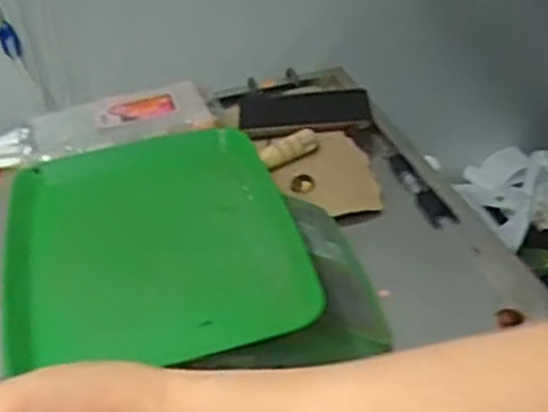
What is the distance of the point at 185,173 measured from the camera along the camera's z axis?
68.8cm

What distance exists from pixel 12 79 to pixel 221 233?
460 mm

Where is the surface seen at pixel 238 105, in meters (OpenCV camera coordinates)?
(-0.044, -0.126, 0.951)

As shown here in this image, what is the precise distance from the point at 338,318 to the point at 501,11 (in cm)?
73.3

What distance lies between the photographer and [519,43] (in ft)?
3.994

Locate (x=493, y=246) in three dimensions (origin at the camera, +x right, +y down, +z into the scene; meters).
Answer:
(0.212, 0.039, 0.714)

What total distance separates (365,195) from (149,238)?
297 millimetres

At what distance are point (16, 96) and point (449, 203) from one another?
54.7 cm

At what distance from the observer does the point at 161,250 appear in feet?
1.994

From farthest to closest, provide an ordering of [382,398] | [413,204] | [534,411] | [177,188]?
[413,204] > [177,188] > [382,398] > [534,411]

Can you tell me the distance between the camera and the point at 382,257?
0.741m

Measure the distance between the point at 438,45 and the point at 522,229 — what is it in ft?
1.137

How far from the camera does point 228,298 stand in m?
0.545

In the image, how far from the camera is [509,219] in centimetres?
113.2

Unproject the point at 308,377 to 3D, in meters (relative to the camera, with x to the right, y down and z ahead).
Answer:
(0.014, 0.070, 0.306)

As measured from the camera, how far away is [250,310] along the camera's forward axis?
0.528 metres

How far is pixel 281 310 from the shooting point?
51.8cm

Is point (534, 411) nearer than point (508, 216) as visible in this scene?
Yes

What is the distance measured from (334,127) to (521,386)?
0.668 m

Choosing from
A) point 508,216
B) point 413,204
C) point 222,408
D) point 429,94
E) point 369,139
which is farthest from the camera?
point 429,94

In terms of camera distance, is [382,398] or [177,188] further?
[177,188]

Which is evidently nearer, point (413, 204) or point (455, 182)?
point (413, 204)

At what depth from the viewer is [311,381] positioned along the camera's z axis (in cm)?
30.3
